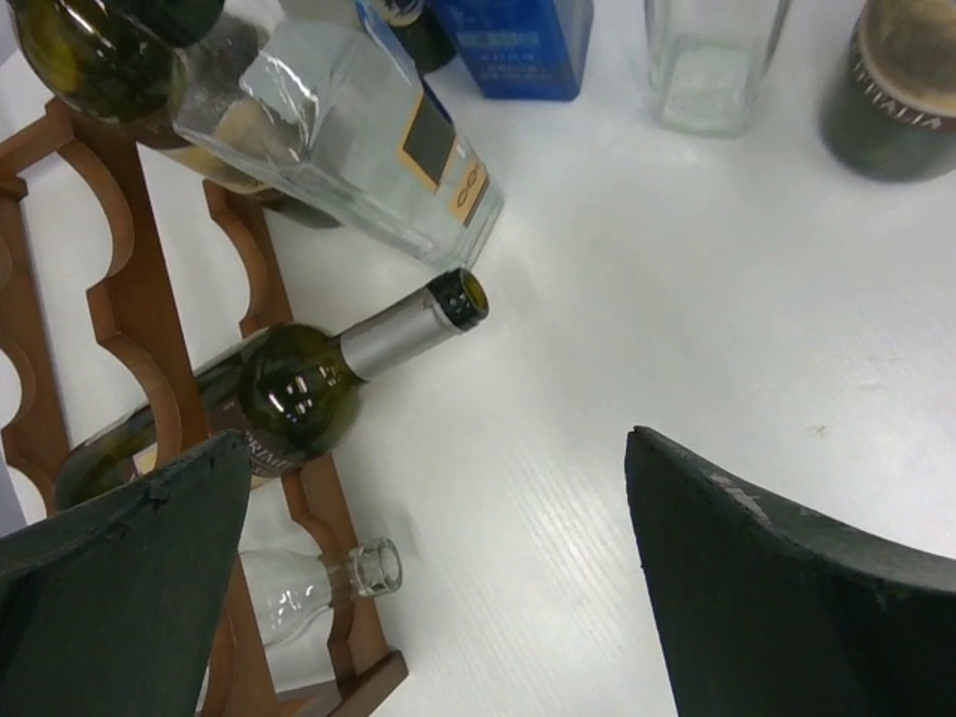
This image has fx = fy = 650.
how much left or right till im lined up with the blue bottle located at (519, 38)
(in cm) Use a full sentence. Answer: The sideways correction needed to align the end effector with the blue bottle located at (519, 38) is 4.0 centimetres right.
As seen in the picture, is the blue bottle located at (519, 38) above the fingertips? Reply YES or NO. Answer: YES.
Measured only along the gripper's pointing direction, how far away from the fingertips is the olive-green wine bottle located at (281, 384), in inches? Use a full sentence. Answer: To be level with the olive-green wine bottle located at (281, 384), the gripper must still advance 4.5 inches.
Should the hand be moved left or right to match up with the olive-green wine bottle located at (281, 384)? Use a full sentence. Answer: The olive-green wine bottle located at (281, 384) lies to the gripper's left.
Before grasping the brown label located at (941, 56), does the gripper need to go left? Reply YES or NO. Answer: NO
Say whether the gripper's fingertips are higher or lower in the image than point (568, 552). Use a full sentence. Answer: The gripper's fingertips are higher in the image.
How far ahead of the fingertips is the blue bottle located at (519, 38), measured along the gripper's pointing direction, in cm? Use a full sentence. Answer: The axial distance from the jaws to the blue bottle located at (519, 38) is 23.9 centimetres.
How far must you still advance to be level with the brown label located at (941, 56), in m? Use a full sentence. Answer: The axial distance from the jaws to the brown label located at (941, 56) is 0.129 metres.
